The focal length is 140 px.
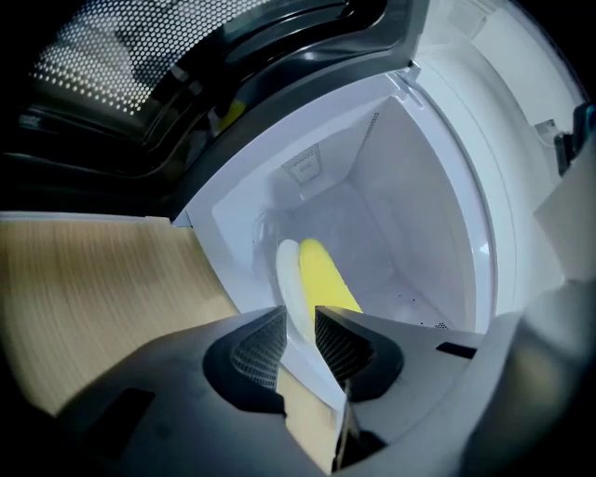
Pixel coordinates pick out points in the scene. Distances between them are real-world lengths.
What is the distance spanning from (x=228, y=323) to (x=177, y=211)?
0.090 meters

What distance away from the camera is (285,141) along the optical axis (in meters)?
0.078

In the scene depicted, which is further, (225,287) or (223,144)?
(225,287)

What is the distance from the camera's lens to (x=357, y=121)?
0.255 feet

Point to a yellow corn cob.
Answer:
(327, 279)

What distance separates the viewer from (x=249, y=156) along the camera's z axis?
79mm

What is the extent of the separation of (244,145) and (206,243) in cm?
8.4

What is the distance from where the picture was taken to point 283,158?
0.090 meters

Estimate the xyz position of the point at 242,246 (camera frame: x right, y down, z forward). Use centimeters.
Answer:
(-5.1, 0.8, 12.0)

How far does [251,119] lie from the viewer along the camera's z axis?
0.198 feet

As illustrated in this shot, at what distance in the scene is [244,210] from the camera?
132 millimetres

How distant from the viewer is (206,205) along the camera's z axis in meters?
0.097

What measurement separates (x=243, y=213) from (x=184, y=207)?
5.4 cm

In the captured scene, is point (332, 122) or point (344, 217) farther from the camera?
point (344, 217)

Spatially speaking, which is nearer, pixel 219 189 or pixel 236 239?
pixel 219 189

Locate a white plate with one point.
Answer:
[288,280]

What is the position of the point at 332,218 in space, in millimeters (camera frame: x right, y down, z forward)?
(72, -41, 299)

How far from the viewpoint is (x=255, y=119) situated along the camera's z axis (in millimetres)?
61

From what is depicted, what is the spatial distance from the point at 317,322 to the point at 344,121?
14.8 cm
